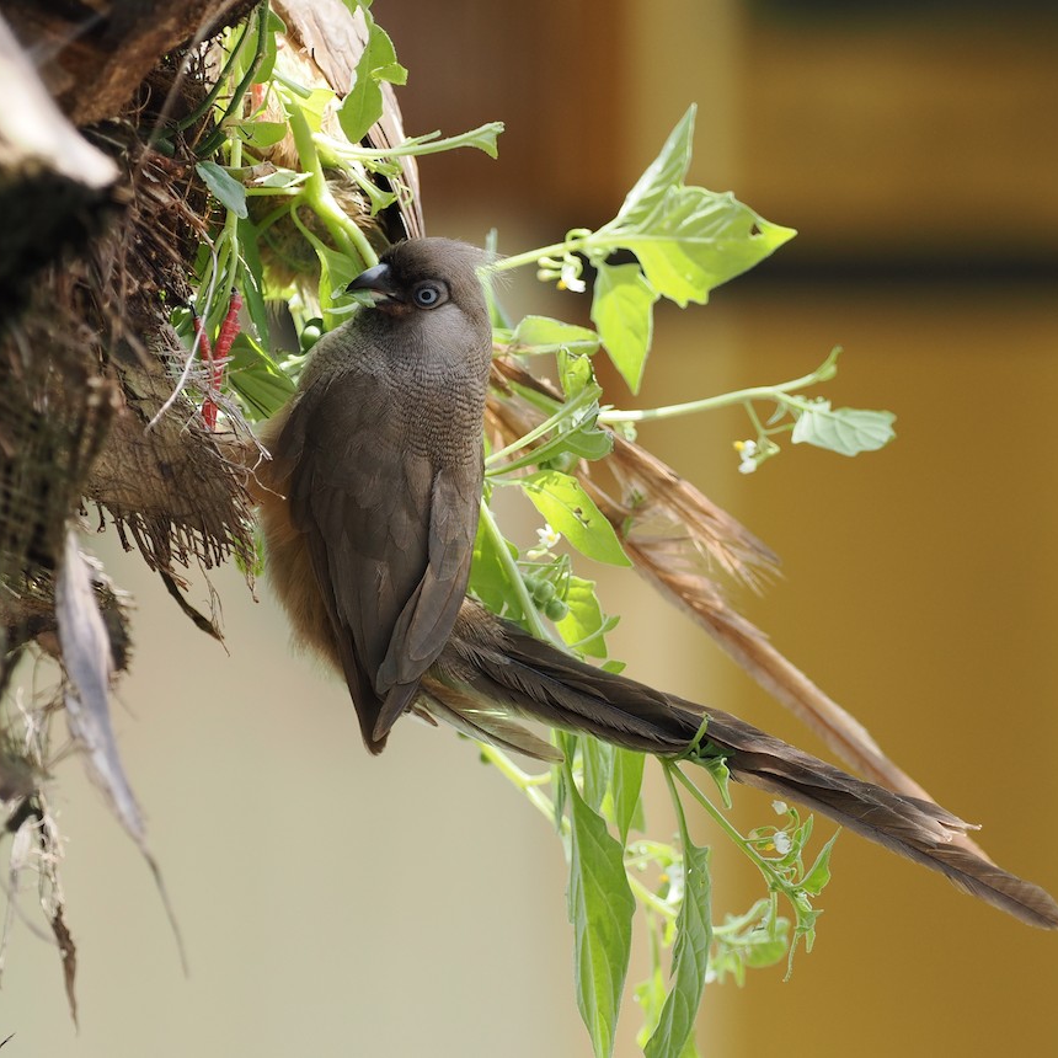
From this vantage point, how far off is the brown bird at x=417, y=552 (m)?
0.614 metres.
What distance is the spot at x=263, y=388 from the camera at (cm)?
61.4 centimetres.
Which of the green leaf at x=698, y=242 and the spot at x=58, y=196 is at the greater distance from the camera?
The green leaf at x=698, y=242.
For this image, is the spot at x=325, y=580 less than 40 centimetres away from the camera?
No.
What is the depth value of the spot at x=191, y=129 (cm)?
53.5 centimetres.
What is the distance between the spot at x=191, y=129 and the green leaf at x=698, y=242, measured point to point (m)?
0.140 metres.
